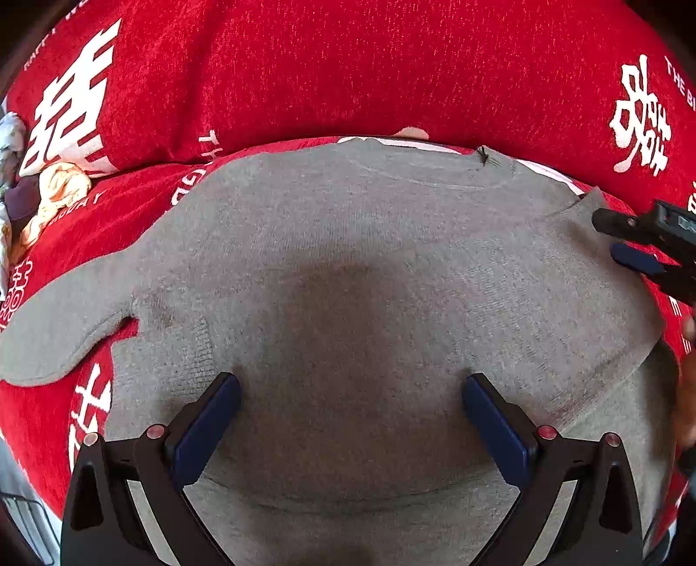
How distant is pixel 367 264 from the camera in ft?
0.480

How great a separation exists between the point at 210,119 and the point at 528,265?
13.92 inches

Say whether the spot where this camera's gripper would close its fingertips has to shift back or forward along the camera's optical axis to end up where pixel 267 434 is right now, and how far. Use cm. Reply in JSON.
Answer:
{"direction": "back", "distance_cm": 3.1}

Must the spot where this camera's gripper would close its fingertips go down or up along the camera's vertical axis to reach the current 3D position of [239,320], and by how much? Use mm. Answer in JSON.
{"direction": "up", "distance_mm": 23}

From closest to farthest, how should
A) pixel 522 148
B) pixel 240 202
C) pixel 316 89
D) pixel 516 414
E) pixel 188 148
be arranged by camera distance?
pixel 516 414 < pixel 240 202 < pixel 316 89 < pixel 522 148 < pixel 188 148

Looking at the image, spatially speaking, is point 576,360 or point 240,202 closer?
point 576,360

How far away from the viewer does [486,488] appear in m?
0.085

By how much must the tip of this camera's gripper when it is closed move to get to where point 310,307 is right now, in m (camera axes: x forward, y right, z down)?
(0.002, -0.020, -0.029)

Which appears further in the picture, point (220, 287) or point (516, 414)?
point (220, 287)

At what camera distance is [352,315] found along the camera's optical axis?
129mm

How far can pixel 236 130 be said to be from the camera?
254 mm

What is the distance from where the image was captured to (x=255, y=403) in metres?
0.106

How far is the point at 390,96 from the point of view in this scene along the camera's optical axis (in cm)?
21.1

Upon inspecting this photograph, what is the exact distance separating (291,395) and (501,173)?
25.7 cm

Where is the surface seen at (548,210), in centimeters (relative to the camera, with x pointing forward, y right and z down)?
(17.7, 17.2, -7.5)

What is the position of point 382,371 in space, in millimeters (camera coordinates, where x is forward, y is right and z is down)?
(114, 14, 33)

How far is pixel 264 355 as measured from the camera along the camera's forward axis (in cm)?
11.7

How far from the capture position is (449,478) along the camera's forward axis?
0.291 ft

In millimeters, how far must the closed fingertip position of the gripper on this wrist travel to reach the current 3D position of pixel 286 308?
43

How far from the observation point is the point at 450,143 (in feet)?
0.852

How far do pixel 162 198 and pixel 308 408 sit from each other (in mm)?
304

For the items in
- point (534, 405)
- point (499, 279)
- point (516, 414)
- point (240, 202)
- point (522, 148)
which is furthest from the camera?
point (522, 148)

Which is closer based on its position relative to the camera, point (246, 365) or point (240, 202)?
point (246, 365)

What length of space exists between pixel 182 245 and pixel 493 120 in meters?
0.317

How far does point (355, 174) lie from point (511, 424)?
0.203 meters

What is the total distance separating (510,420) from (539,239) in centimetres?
14.5

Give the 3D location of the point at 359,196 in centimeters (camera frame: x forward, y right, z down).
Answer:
(18.6, 0.7, -7.3)
